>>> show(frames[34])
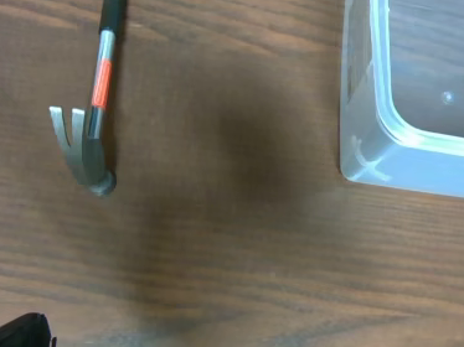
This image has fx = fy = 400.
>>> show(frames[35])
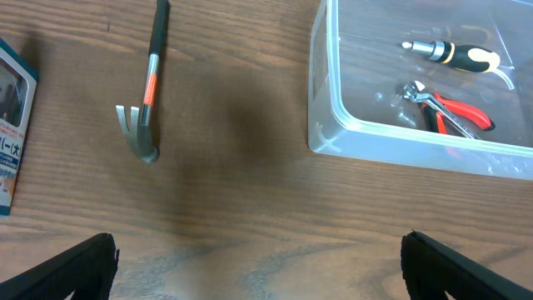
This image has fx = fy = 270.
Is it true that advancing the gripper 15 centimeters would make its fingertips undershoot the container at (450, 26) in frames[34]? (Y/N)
Y.
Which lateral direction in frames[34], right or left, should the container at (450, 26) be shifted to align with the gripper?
Left.
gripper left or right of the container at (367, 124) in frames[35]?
Left.
